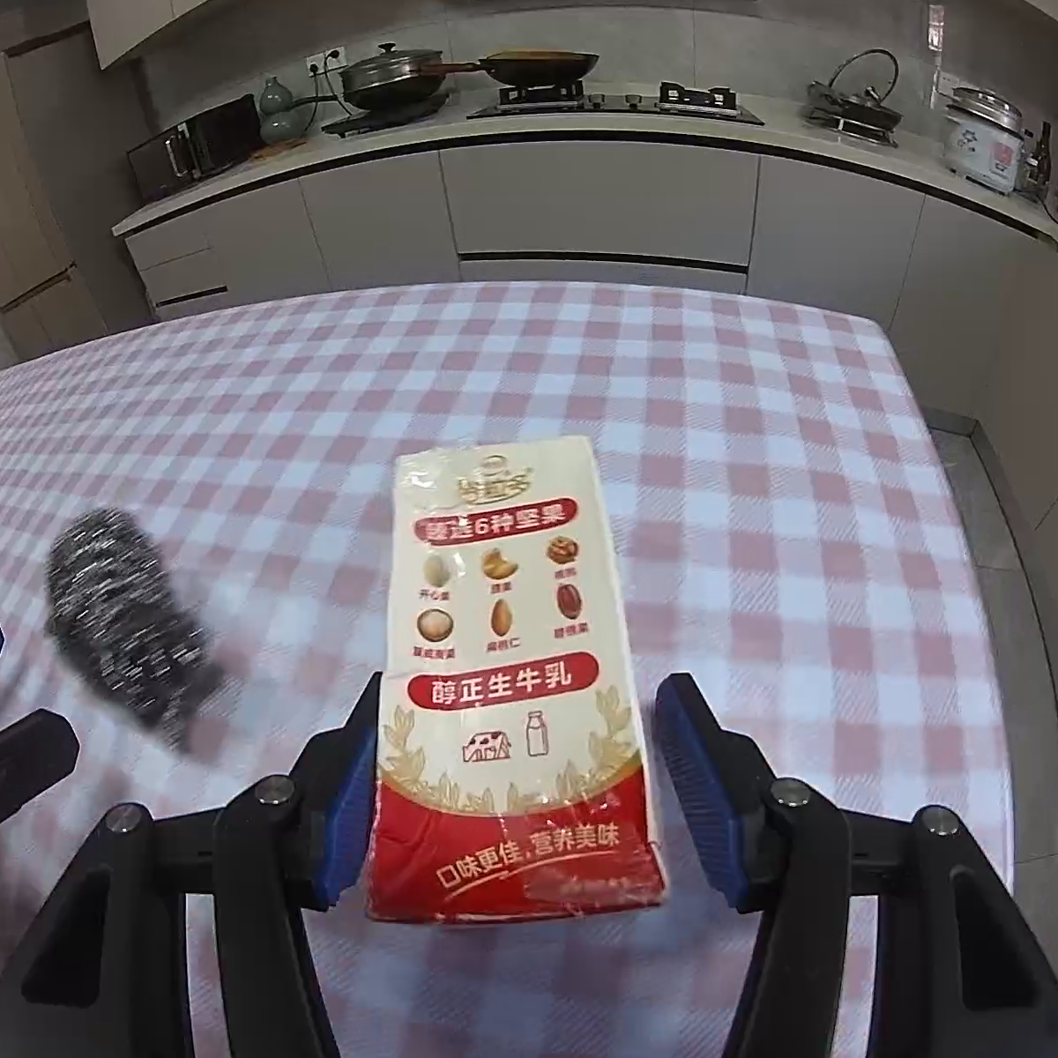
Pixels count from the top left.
Input: Looking at the white-and-red milk carton near 515,643, how wide is it? Use cm. Roughly is fine. Leave out the unit.
Output: 5
Input: Depth of the white-and-red milk carton near 515,643 from the viewer? Use cm. Roughly is fine. Leave out the unit.
Output: 10
Input: Tell me the distance from the viewpoint to the scrubber near 118,625. Use cm. Roughly is fine. Leave out the unit.
Output: 11
